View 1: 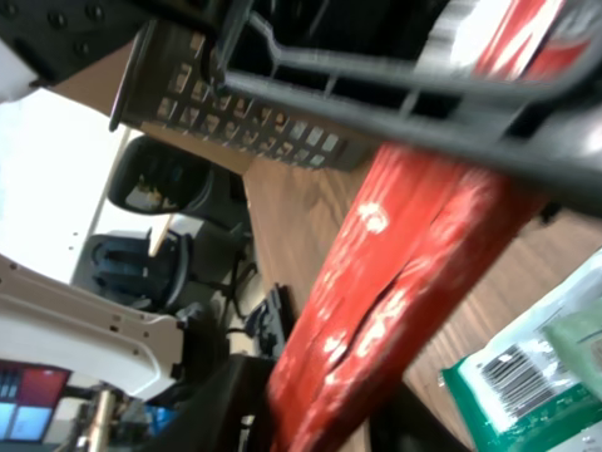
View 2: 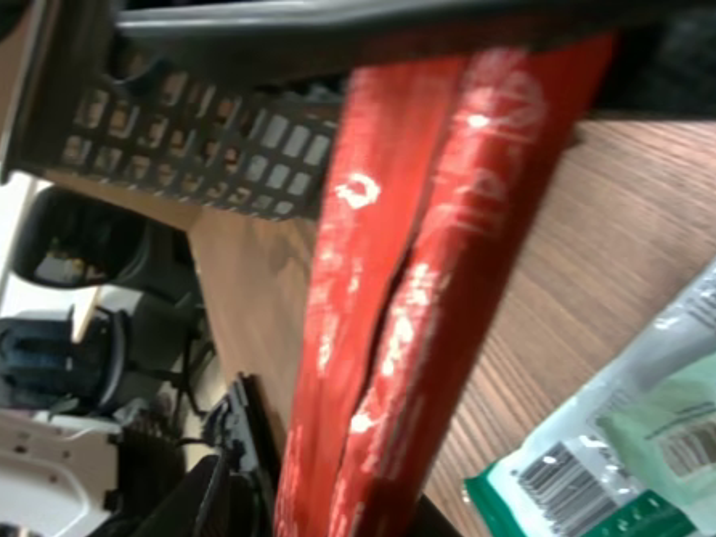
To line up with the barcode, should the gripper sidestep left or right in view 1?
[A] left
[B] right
B
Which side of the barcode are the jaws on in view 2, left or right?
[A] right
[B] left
B
